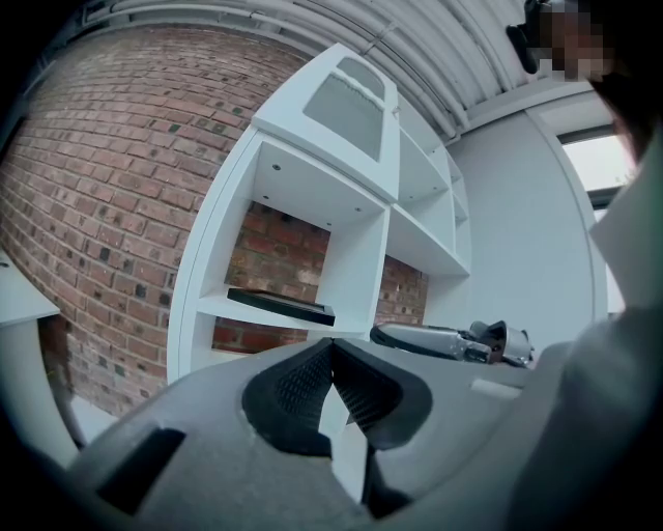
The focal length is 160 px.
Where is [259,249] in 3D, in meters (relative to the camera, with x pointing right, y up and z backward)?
(-0.225, 0.044, -0.457)

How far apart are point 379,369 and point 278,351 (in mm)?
57

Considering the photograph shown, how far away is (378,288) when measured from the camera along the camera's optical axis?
0.28m

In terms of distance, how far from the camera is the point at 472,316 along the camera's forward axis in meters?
0.60

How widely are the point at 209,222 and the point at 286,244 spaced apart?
13.74 inches

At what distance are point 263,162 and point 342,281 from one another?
0.29 meters

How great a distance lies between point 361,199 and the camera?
29.1 centimetres

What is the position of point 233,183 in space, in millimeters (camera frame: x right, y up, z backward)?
(-125, 102, -166)

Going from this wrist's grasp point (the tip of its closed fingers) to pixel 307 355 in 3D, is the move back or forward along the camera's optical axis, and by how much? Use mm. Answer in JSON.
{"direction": "back", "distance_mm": 30}

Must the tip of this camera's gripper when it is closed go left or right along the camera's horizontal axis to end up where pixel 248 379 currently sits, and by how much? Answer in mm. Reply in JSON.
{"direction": "left", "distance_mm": 44}

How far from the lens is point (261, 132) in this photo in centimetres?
18.1

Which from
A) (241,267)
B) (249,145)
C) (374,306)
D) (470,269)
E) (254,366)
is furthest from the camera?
(470,269)

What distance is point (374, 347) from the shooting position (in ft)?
0.29

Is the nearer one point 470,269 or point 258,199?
point 258,199

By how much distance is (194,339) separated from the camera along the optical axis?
0.14 m

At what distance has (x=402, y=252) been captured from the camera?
0.58 meters

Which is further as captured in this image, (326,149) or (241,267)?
(241,267)

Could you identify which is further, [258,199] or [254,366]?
[258,199]

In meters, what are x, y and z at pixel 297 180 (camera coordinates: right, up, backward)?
(-0.065, 0.156, -0.272)

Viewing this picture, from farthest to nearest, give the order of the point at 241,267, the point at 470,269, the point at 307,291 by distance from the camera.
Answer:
the point at 470,269, the point at 307,291, the point at 241,267

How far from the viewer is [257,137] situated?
0.587 feet

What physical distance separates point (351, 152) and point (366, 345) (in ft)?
0.95

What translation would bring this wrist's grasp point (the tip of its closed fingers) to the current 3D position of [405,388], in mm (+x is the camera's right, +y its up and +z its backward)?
(21, 4, 62)

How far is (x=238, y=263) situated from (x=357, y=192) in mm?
382

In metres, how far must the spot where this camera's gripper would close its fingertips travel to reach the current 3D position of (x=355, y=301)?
0.20

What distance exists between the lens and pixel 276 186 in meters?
0.30

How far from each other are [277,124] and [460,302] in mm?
960
